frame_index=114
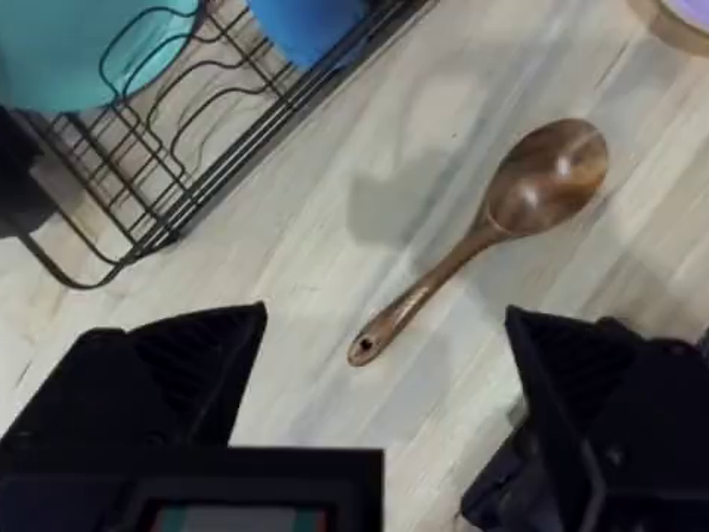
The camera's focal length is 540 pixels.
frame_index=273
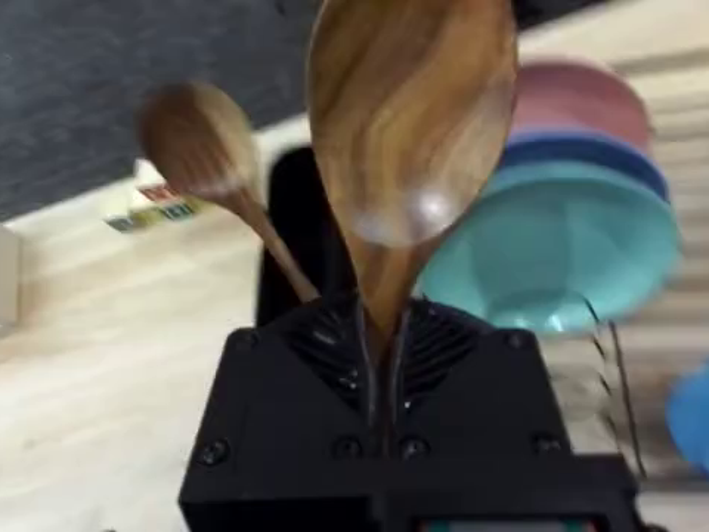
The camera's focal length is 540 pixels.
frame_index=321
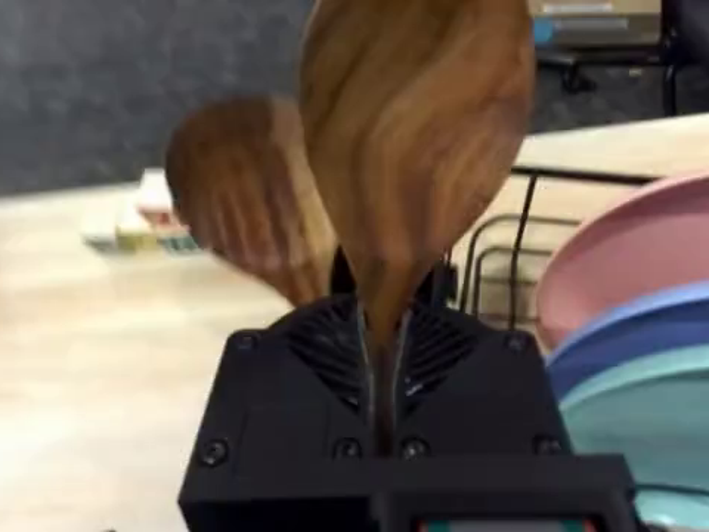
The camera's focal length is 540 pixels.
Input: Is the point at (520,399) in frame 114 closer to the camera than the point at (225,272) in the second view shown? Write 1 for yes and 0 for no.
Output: 1
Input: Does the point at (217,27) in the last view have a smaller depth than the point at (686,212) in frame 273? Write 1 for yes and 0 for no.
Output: 0
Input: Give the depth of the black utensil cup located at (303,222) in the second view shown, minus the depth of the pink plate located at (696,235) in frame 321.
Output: 18.9 cm
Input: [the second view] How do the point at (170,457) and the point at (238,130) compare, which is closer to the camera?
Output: The point at (238,130)
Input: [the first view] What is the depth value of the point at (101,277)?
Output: 48.8 cm
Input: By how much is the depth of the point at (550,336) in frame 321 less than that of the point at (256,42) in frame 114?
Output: 12.1 cm
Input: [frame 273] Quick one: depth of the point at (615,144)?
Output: 31.6 cm
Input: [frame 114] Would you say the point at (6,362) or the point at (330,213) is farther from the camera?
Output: The point at (6,362)
